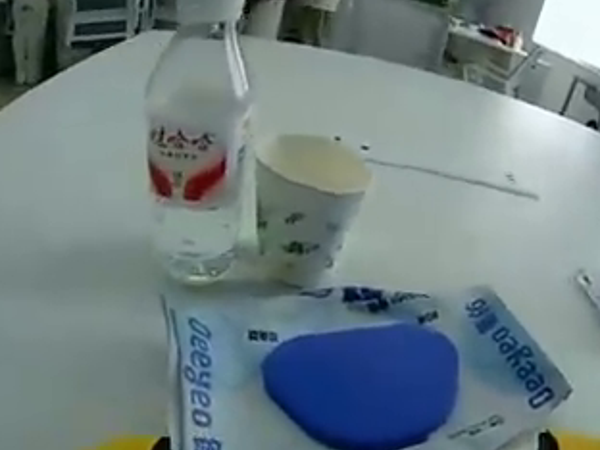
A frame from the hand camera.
- would the paper cup be more than 13 centimeters across
Format: JSON
- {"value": false}
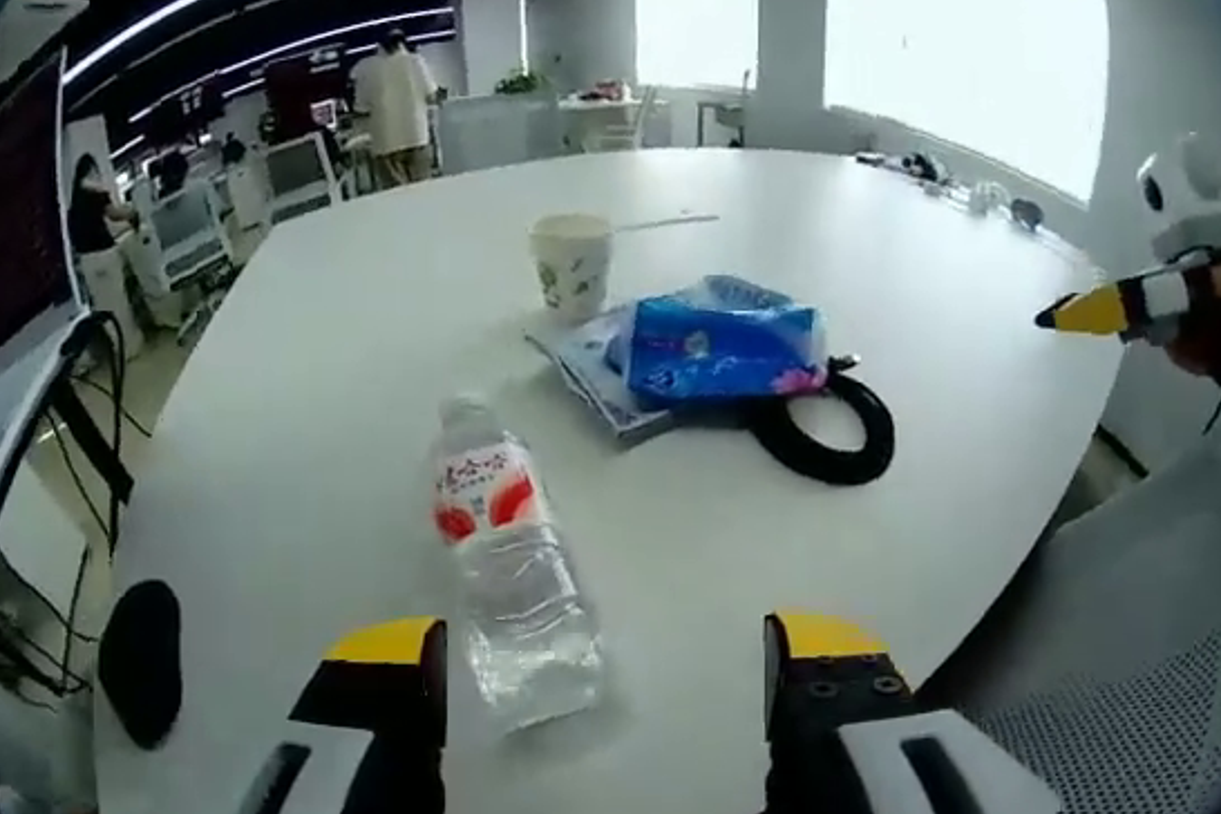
- would the white paper cup be more than 4.3 centimeters across
Format: JSON
- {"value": true}
